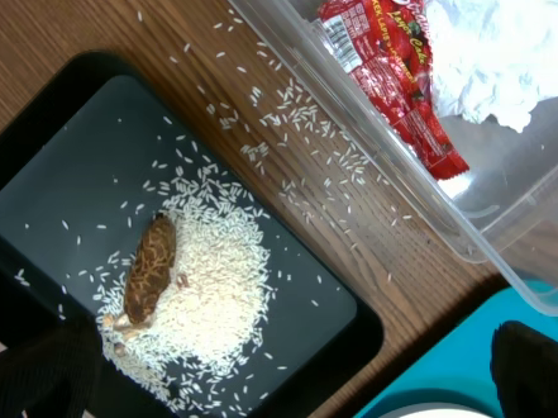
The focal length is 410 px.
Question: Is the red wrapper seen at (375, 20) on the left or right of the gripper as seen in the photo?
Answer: Easy: right.

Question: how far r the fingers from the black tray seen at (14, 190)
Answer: It's 27.3 centimetres.

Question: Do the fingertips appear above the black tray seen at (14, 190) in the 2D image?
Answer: No.

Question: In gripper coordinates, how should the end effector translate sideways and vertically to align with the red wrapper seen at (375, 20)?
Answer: Move the gripper 4.5 centimetres to the right and 5.6 centimetres up.

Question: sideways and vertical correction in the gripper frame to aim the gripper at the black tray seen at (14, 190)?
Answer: The alignment correction needed for the black tray seen at (14, 190) in the tool frame is 19.7 centimetres to the left and 5.1 centimetres down.

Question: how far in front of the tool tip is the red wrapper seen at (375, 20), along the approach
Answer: Looks like 19.5 centimetres.

